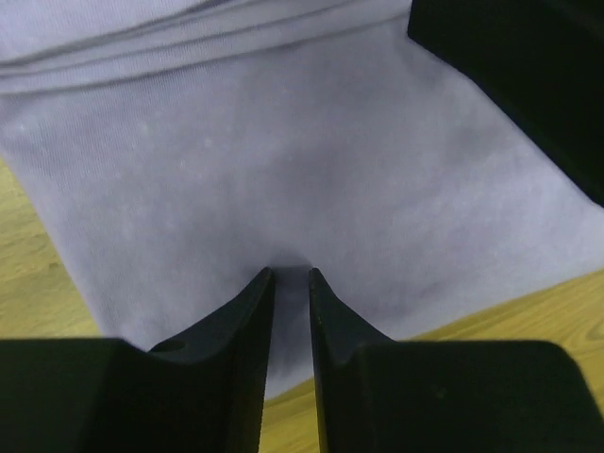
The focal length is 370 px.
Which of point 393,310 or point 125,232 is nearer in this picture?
point 125,232

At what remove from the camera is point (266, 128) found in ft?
0.434

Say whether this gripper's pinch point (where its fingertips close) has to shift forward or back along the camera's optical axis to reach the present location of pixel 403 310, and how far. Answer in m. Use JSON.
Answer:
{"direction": "forward", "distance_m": 0.021}

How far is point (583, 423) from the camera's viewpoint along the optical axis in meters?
0.030

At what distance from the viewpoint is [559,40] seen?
7.4cm

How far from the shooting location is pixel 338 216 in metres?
0.147

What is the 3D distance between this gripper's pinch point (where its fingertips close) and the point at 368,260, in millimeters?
35

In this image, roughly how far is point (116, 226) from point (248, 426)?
0.083 metres

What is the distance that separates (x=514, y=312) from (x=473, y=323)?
2.6 centimetres

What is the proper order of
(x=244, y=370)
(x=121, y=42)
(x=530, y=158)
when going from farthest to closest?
(x=530, y=158) > (x=121, y=42) > (x=244, y=370)

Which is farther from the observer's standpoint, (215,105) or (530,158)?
(530,158)

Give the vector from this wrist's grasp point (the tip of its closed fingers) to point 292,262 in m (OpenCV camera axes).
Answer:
(0.001, -0.006, 0.001)

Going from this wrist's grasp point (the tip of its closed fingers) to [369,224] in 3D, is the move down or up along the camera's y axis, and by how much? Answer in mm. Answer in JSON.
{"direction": "up", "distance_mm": 22}

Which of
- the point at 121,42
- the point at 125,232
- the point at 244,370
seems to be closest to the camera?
the point at 244,370

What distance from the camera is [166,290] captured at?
140 mm

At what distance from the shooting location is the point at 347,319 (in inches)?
3.66

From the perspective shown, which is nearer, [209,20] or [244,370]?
[244,370]

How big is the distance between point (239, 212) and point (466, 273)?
0.355 feet

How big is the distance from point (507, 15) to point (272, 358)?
14.4cm

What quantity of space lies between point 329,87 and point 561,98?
0.075 metres

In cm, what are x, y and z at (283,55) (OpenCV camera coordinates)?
(-0.7, -6.0, 12.6)

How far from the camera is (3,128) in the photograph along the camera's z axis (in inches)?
4.45

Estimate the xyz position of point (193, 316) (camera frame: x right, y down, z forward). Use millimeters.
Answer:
(-44, 34, 146)

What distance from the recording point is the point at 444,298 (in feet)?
0.573

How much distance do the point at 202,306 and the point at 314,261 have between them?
48 millimetres

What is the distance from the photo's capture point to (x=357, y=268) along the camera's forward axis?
0.513ft

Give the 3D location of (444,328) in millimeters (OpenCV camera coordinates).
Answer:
(71, 50, 186)
